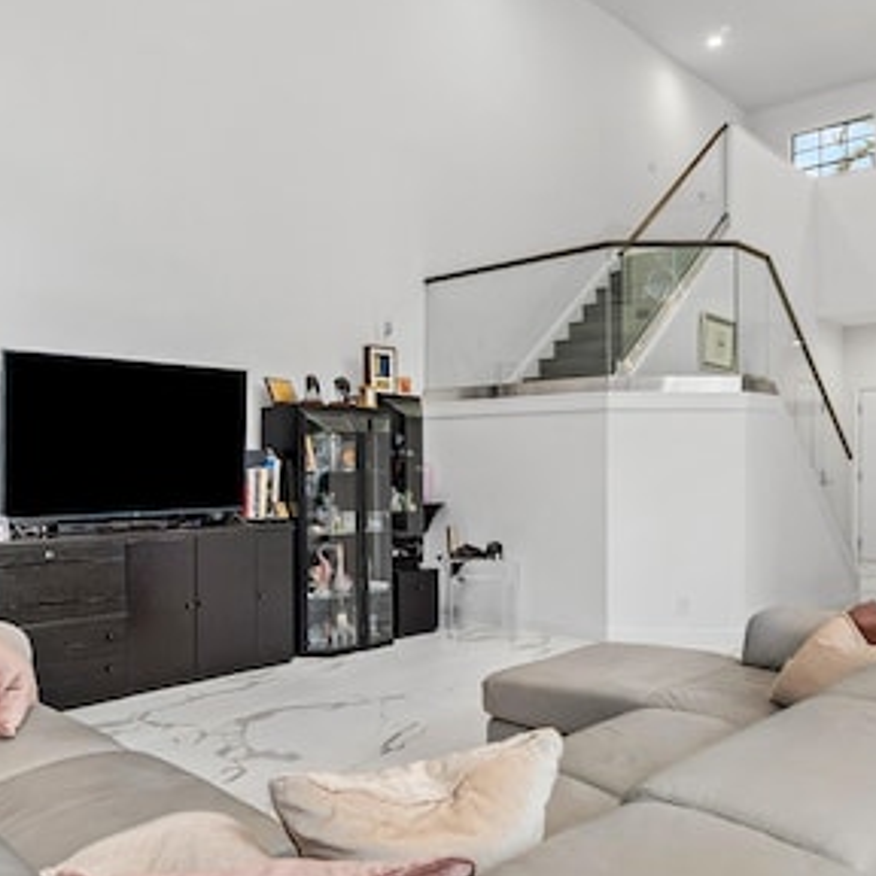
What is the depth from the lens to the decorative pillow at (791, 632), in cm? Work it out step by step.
Edges: (740, 662), (840, 611)
Physical size parallel to the image plane ≈ 41.7 cm
Size in the image = √((840 − 740)² + (662 − 611)²) = 112 px
Focal length ≈ 890 px
Depth = focal length × physical size / size in the image = 890 × 41.7 / 112 = 331.4 cm
